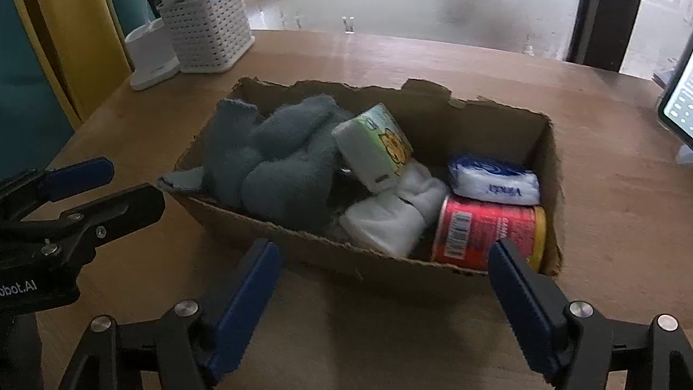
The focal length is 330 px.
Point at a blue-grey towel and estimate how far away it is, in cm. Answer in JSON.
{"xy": [281, 155], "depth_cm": 20.2}
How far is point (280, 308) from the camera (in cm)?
19.7
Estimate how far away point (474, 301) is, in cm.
19.3
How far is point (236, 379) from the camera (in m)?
0.161
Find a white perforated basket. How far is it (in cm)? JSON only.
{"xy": [209, 35], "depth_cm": 35.9}
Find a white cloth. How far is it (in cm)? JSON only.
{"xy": [394, 214], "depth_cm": 18.6}
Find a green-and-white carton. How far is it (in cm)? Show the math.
Location: (375, 145)
Edge pixels: (357, 116), (395, 184)
Span in pixels = sqrt((395 - 357)**2 + (184 - 116)**2) = 78 px
True span ~ 4.5 cm
Distance = focal length * true span / span in pixels = 330 * 4.5 / 78 = 19.0 cm
